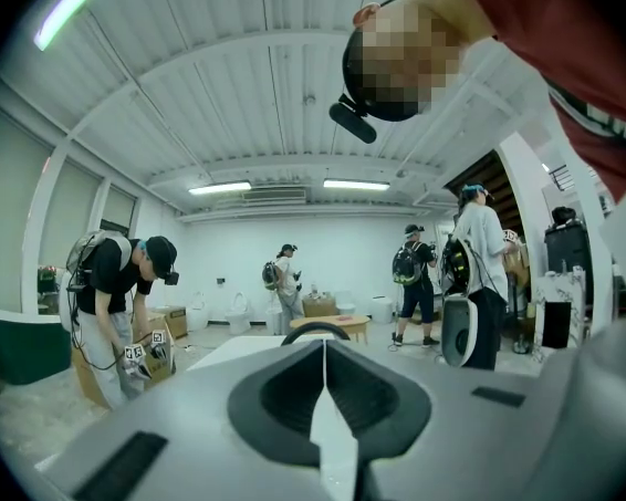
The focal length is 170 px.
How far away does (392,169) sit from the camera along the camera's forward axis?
7.943ft

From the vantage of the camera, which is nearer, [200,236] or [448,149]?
[448,149]

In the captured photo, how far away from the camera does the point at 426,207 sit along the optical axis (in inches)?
137.97

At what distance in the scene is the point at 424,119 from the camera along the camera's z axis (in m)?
1.554

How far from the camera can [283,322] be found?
8.973 ft

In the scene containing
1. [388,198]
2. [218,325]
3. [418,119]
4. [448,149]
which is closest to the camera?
[418,119]

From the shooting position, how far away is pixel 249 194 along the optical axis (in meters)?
3.164

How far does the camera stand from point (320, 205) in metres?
3.568

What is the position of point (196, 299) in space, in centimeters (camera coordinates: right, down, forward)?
(-260.8, 105.6, 323.8)

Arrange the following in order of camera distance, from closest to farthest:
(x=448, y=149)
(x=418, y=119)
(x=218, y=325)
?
(x=418, y=119)
(x=448, y=149)
(x=218, y=325)

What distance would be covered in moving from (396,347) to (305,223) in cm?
305.8

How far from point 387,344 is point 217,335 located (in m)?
2.960

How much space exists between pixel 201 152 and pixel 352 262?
356.7 centimetres

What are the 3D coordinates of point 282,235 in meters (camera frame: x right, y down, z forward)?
(-0.701, -0.358, 3.803)

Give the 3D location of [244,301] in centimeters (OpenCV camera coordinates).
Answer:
(-141.5, 104.2, 324.7)

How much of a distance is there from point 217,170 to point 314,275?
9.018 feet

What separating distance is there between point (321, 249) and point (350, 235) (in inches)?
30.28

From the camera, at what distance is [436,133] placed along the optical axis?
1.709m

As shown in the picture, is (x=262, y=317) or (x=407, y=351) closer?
(x=407, y=351)

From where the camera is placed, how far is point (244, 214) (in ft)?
11.445

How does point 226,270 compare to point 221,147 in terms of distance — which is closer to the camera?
point 221,147

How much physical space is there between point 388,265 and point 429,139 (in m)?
2.775

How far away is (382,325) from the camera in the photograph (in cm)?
296.1
